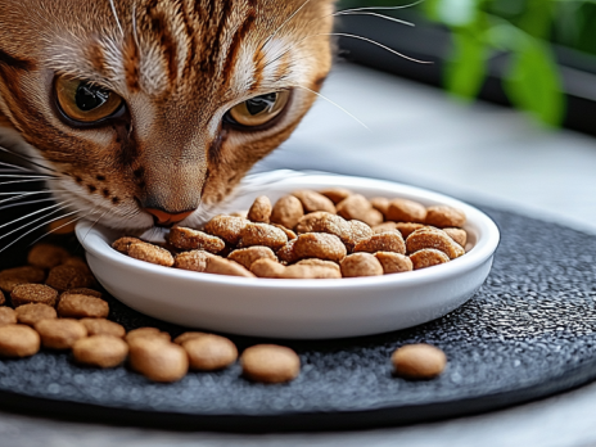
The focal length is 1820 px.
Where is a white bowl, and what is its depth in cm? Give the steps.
Position in the image: (298, 294)
Edges: (102, 283), (491, 263)
Apparent size = sqrt((491 - 102)^2 + (283 - 263)^2) = 390 px
Real size ≈ 12.8 cm
Distance = focal length * real size / apparent size = 1820 * 12.8 / 390 = 59.7 cm
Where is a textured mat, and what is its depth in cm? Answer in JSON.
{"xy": [341, 385], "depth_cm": 57.5}
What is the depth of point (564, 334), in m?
0.614
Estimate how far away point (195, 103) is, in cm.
63.2
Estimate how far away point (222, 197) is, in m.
0.665
